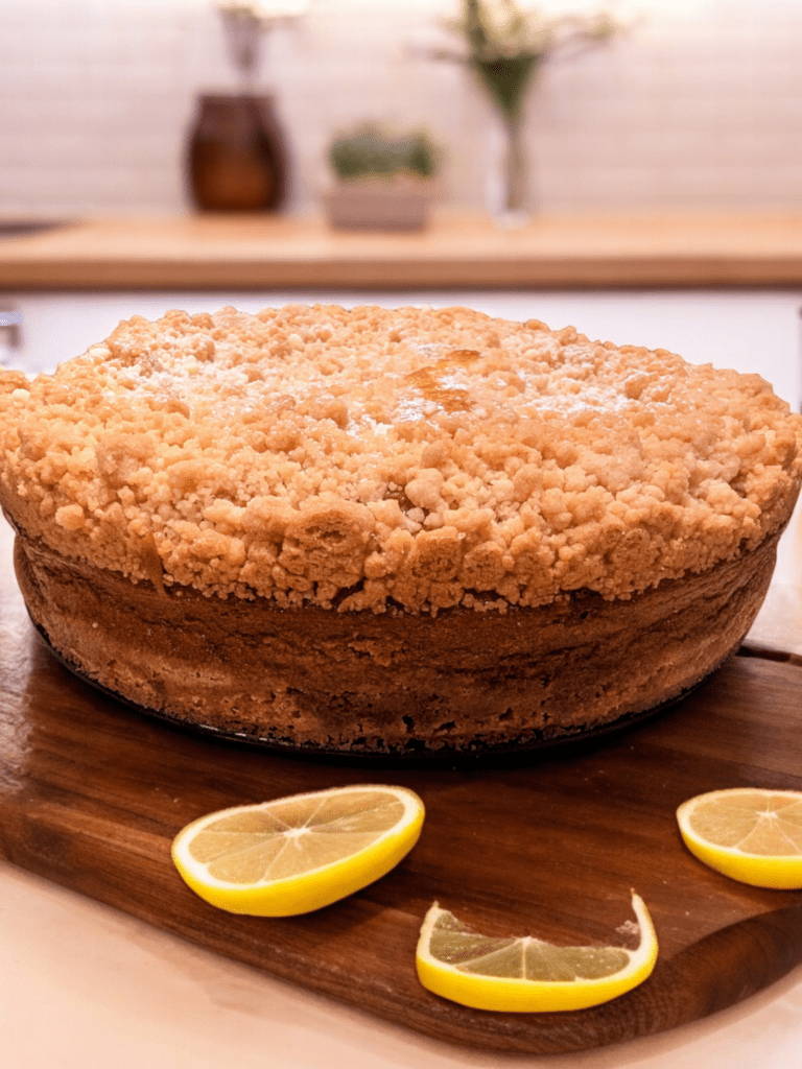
Operator: I want the one farther from the camera, pixel (x=273, y=658) or the small potted plant.
Robot: The small potted plant
Operator: please estimate depth for the amber glass jar
Report lengths in meters.
Robot: Approximately 2.64 metres
Operator: Tell me the distance from the viewpoint to the glass vase. Report lengths in meters.
Robot: Approximately 2.62 metres
Operator: Work out whether pixel (x=704, y=19) or pixel (x=462, y=566) is the more distant one.
Robot: Pixel (x=704, y=19)
Operator: depth from camera for pixel (x=228, y=554)
Report lengths in meters.
Robot: Approximately 1.13 metres
Operator: Taking depth into account, what's the distance between the small potted plant at (x=381, y=180) and the amber glass jar at (x=236, y=153) in meters?
Robot: Approximately 0.29 metres
Operator: Measure the straight-line distance from pixel (x=228, y=554) to the glass vase at (x=509, y=175). Report lengths in meters.
Robot: Approximately 1.60 metres
Operator: If I drew a straight line from pixel (x=704, y=19) to pixel (x=273, y=658), how long would it be in meters?
Robot: Approximately 1.84 metres
